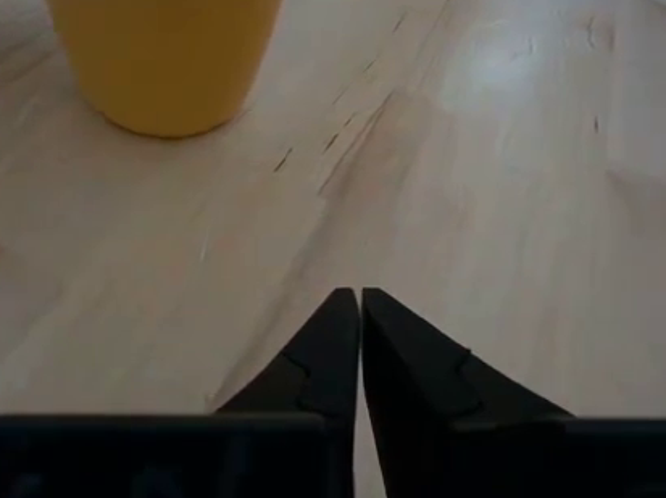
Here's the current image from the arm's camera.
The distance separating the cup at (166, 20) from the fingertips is 3.6in.
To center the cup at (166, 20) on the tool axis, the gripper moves 1.9in left and 2.3in up.
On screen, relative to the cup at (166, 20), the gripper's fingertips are lower.
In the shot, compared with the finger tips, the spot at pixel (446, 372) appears lower.
